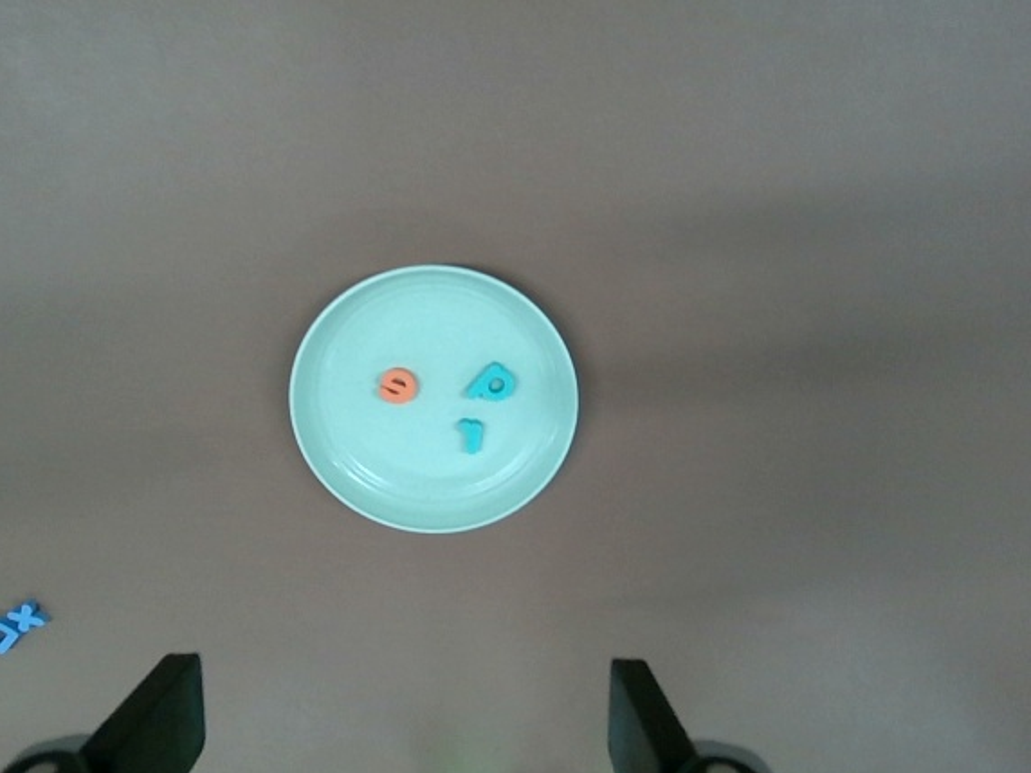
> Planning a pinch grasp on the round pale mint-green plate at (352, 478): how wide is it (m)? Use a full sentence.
The round pale mint-green plate at (352, 478) has a width of 0.199 m.
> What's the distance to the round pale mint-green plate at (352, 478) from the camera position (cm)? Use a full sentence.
Looking through the camera, the round pale mint-green plate at (352, 478) is about 51.8 cm away.
